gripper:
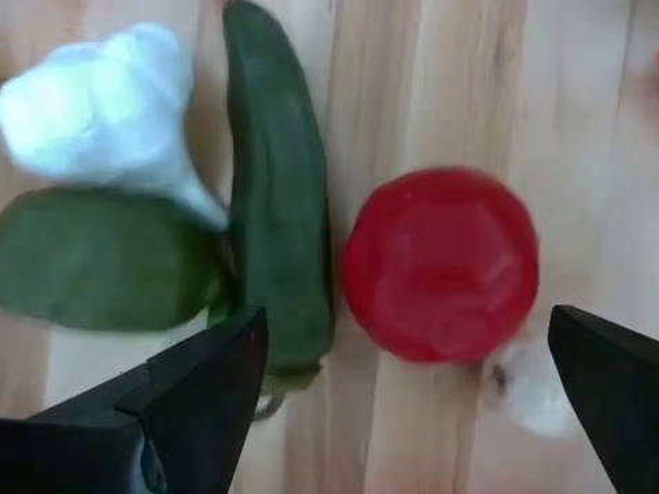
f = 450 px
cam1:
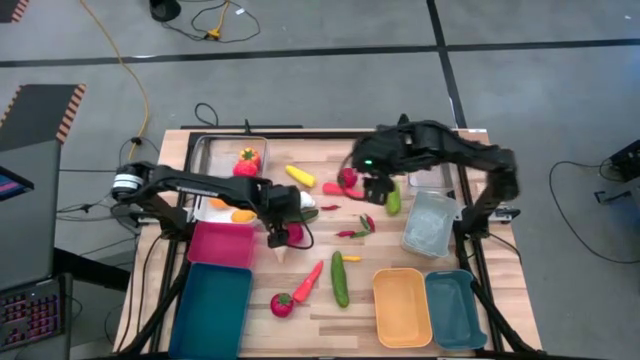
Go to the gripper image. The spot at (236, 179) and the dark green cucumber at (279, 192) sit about 1.6 centimetres from each other.
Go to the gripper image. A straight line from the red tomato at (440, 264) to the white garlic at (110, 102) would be 10.5 centimetres long.
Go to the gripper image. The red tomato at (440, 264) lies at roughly 12.4 centimetres from the camera.
